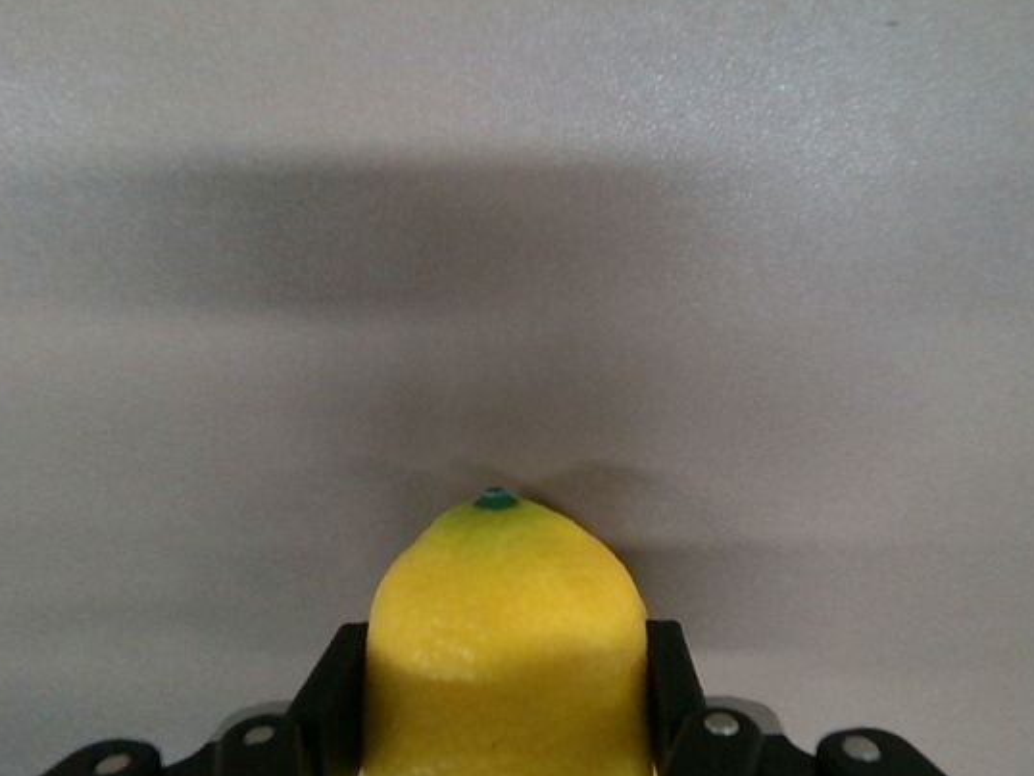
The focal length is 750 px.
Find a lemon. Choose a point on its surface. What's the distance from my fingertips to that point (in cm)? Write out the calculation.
Where the fingertips would meet: at (509, 655), depth ≈ 16.4 cm
Lemon: at (508, 632), depth ≈ 12.8 cm
Ahead = object depth - fingertip depth = 12.8 - 16.4 = -3.6 cm
Right of the fingertips ≈ 0.2 cm
Down from the fingertips ≈ -1.7 cm
Total distance = √(ahead² + right² + down²) = √((-3.6)² + 0.2² + (-1.7)²) = 4.0 cm
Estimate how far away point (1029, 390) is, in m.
0.153
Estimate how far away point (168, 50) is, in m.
0.139
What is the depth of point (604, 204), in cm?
14.5
